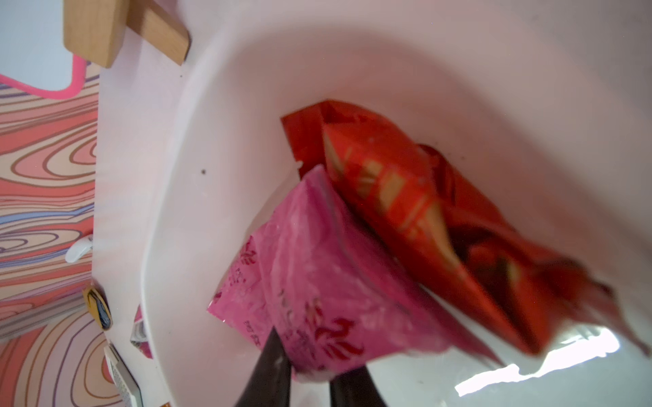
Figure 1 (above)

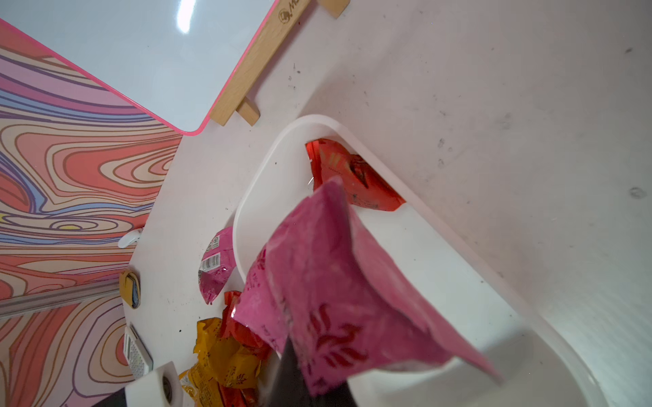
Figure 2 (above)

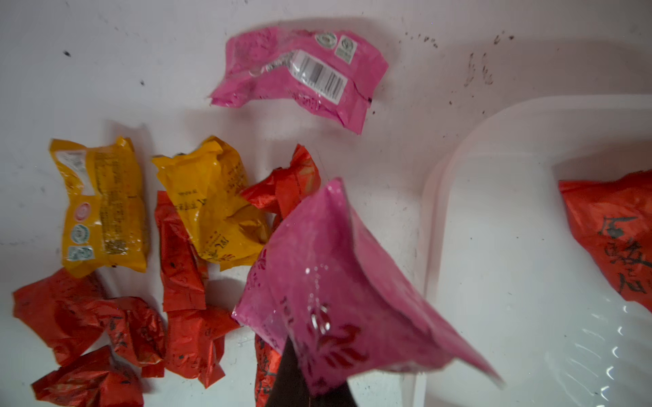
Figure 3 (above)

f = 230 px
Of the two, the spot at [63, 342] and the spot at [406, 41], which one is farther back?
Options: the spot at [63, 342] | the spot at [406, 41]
the spot at [63, 342]
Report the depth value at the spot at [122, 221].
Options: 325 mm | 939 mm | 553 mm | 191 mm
191 mm
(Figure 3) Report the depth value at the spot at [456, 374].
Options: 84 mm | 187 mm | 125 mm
187 mm
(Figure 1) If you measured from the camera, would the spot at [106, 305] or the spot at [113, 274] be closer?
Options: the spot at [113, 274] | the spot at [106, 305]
the spot at [113, 274]
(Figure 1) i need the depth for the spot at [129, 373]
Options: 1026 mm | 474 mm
474 mm
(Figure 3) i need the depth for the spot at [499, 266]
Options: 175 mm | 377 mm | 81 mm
175 mm
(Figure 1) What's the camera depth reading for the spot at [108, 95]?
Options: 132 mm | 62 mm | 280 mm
280 mm
